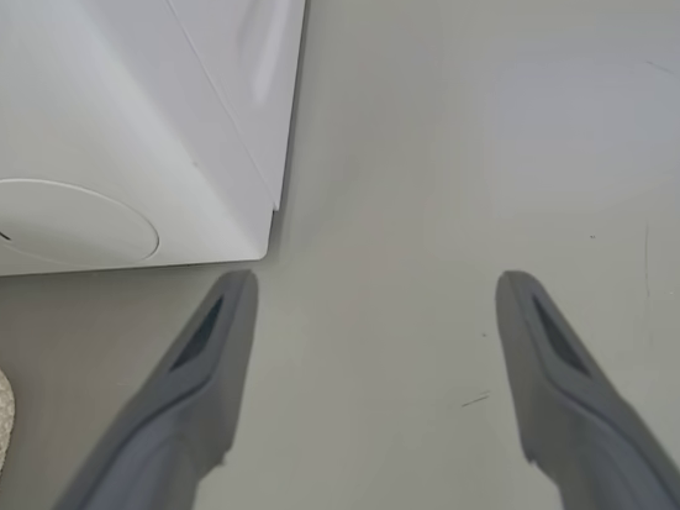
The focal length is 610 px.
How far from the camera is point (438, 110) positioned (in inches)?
17.18

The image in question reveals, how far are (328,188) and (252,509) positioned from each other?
20.4 centimetres

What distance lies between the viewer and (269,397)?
1.201 feet

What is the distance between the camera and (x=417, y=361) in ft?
1.168

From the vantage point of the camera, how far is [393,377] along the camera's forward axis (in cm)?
35.5

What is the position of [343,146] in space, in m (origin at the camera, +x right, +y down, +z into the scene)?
(0.003, -0.079, 0.440)

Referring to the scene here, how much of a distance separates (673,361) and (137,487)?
0.328 meters

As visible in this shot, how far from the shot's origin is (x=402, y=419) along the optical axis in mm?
344

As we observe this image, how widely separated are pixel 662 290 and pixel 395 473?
0.179 metres

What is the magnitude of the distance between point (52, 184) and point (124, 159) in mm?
53

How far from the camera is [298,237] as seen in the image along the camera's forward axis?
1.352 ft

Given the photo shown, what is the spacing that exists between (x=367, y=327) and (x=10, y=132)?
0.711 ft

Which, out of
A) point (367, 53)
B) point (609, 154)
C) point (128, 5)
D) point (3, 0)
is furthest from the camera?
point (367, 53)

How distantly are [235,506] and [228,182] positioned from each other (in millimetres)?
174

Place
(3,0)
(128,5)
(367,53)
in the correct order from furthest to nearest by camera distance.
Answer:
(367,53), (128,5), (3,0)

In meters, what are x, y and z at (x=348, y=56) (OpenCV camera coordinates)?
(0.007, -0.160, 0.480)

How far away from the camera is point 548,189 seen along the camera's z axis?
1.271 feet

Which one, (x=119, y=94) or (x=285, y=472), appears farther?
(x=285, y=472)

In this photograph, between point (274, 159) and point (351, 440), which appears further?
point (274, 159)

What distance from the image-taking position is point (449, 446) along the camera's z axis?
13.06 inches

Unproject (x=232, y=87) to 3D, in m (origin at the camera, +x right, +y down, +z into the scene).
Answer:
(-0.060, -0.093, 0.333)

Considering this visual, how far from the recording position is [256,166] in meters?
0.366

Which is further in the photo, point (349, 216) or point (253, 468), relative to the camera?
point (349, 216)
